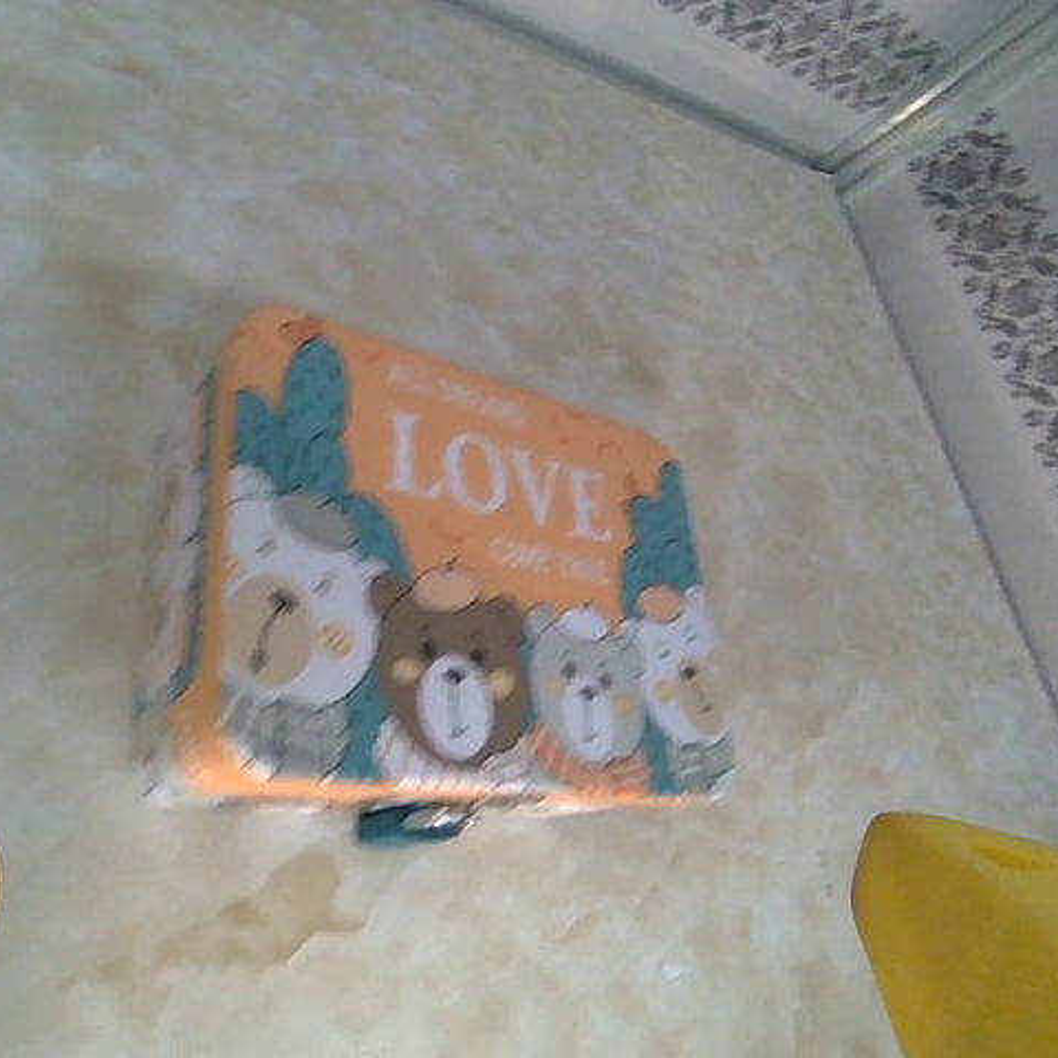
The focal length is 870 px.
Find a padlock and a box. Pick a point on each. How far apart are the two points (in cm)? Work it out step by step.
Padlock: at (419, 825), depth ≈ 25.4 cm
Box: at (433, 596), depth ≈ 23.4 cm
Difference across the image ≈ 6.9 cm
Depth difference = 25.4 − 23.4 = 2.0 cm
Distance = √(difference across the image² + depth difference²) = √(6.9² + 2.0²) = 7.2 cm
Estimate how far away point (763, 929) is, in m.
0.36
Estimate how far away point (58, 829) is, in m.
0.23
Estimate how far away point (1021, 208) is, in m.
0.67
